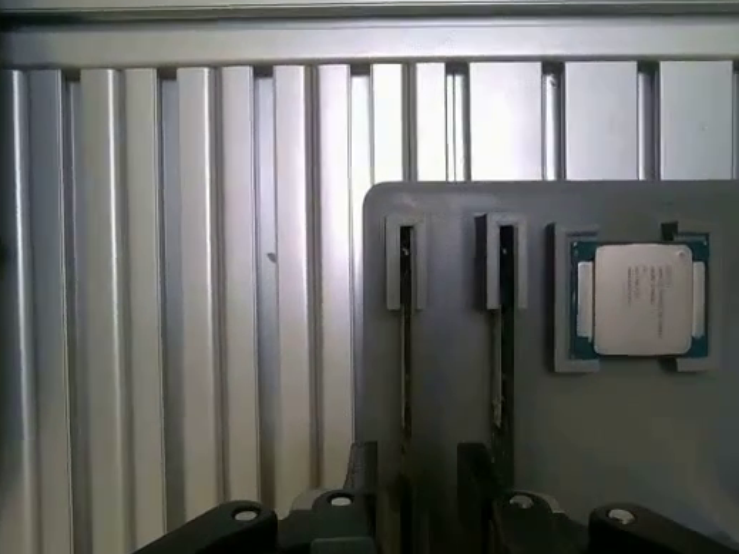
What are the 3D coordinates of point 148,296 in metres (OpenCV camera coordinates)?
(-0.094, 0.009, 0.240)

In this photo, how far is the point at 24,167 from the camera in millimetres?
239

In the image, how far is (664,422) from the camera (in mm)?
223

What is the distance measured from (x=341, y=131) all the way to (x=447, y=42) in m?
0.058

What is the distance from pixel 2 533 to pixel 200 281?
0.139 metres

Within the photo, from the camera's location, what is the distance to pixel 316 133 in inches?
9.39

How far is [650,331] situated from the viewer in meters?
0.210

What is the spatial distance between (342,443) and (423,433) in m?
0.036

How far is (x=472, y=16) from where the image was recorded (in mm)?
239

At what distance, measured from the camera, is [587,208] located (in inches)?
8.81

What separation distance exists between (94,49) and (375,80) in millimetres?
120

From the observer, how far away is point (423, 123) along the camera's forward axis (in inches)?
9.27

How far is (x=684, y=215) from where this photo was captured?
22.3 centimetres

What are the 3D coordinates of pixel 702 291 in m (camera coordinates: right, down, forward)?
(0.127, 0.005, 0.211)

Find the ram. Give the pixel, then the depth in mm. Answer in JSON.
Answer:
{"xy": [406, 368], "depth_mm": 224}

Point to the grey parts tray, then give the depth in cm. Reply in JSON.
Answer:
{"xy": [605, 437], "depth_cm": 22.3}
